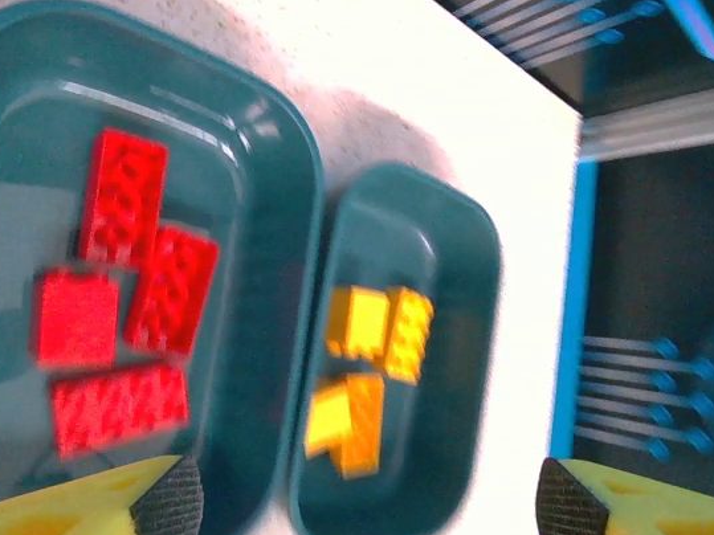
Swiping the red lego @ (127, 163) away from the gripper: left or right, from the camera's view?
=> left
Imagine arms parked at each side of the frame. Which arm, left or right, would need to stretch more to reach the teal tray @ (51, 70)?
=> right
